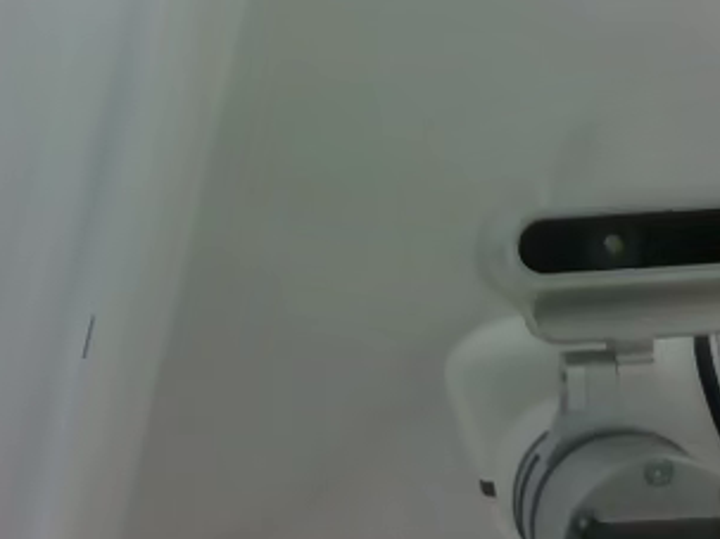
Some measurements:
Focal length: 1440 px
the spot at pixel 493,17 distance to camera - 173 centimetres
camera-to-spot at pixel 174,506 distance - 174 centimetres
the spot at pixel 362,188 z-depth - 173 centimetres
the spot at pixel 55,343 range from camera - 127 centimetres
